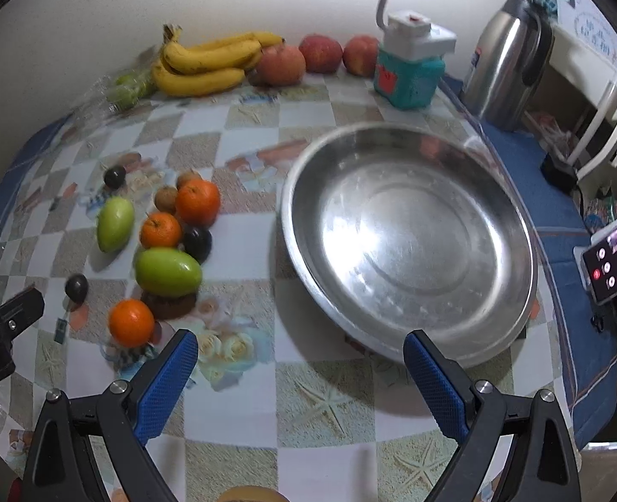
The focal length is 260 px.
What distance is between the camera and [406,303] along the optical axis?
186 millimetres

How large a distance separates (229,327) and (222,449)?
9.0 centimetres

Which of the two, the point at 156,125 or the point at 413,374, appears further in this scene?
the point at 156,125

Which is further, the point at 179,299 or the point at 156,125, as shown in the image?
the point at 156,125

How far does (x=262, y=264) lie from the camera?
0.652 ft

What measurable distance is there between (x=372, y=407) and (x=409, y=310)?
0.08 metres

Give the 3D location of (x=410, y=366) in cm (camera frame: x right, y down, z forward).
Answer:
(4.4, 4.9, 9.7)

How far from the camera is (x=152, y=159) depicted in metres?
0.26

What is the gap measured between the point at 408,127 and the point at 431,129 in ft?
0.28

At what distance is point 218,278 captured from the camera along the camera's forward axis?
0.19 meters

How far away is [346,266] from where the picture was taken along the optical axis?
198mm

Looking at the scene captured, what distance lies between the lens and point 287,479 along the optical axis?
4.84 inches

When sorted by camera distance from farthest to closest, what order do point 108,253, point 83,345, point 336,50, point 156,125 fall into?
point 336,50 > point 156,125 > point 108,253 > point 83,345

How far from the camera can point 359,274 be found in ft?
0.64

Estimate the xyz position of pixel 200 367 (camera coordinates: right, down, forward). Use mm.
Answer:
(-75, 81, 159)

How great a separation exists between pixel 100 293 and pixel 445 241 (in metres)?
0.32

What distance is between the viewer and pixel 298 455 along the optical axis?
0.436ft

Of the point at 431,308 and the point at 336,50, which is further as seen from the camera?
the point at 336,50

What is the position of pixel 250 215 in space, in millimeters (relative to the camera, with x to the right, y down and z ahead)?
(-50, -31, 220)

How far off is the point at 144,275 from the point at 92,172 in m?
0.24

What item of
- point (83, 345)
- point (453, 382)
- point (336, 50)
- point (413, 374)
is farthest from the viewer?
point (336, 50)

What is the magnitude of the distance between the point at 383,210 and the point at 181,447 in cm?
25.3

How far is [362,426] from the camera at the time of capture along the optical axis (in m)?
0.14
